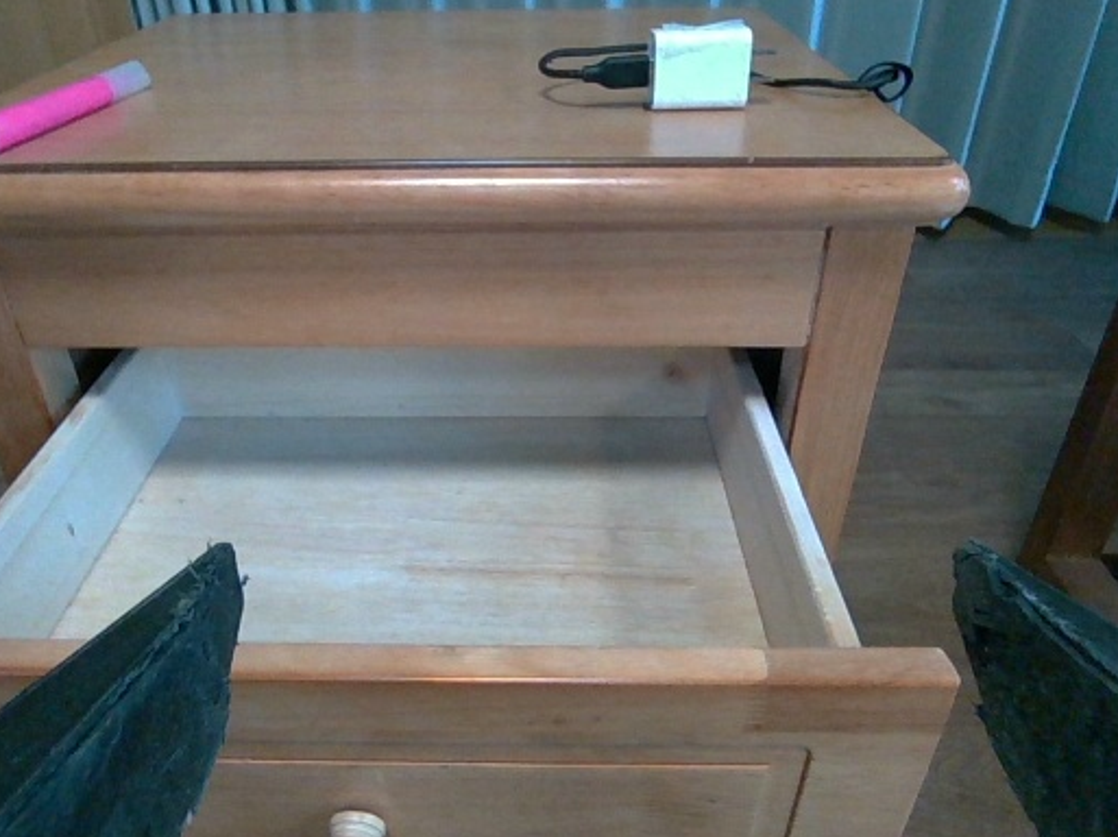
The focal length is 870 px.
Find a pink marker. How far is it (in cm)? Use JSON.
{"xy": [18, 123], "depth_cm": 39.4}
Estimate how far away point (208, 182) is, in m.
0.361
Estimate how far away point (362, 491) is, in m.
0.487
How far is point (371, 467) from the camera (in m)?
0.506
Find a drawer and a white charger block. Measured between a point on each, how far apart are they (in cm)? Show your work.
Drawer: pixel (600, 624), depth: about 40.0 cm
White charger block: pixel (700, 62), depth: about 42.0 cm
Gap in the image plane: about 27.2 cm
Depth gap = 42.0 - 40.0 = 2.0 cm
Straight-line distance = sqrt(gap in the image plane^2 + depth gap^2) = sqrt(27.2^2 + 2.0^2) = 27.3 cm
